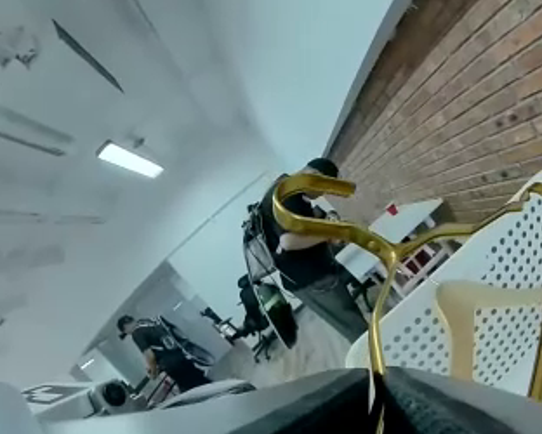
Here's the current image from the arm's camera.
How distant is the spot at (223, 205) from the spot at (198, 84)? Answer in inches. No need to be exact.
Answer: 71 inches.
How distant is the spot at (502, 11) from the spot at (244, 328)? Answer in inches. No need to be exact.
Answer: 156 inches.
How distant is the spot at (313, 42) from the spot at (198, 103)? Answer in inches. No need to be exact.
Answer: 108 inches.
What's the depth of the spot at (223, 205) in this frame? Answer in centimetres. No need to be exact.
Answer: 427 centimetres.
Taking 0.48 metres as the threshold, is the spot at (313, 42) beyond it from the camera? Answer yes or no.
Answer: Yes.
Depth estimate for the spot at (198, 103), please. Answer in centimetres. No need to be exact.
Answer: 349 centimetres.
